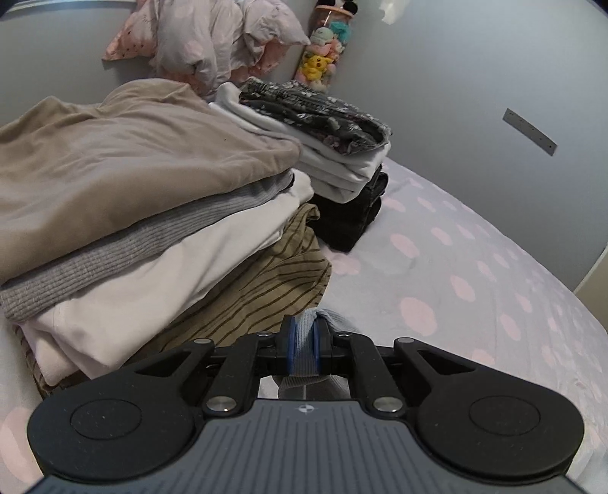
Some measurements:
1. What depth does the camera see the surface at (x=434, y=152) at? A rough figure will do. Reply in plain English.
In this image, the depth of the surface at (x=434, y=152) is roughly 63 inches.
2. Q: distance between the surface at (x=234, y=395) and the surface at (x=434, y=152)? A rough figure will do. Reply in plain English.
The straight-line distance between the surface at (x=234, y=395) and the surface at (x=434, y=152) is 74 inches.
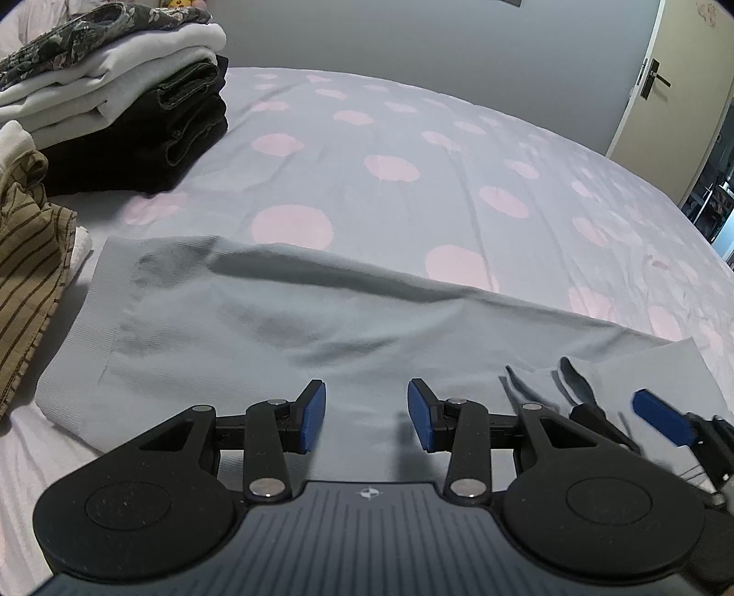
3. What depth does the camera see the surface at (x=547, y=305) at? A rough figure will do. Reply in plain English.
In this image, the depth of the surface at (x=547, y=305) is roughly 11 inches.
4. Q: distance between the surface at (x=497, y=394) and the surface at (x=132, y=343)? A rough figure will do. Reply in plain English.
The straight-line distance between the surface at (x=497, y=394) and the surface at (x=132, y=343) is 9 inches.
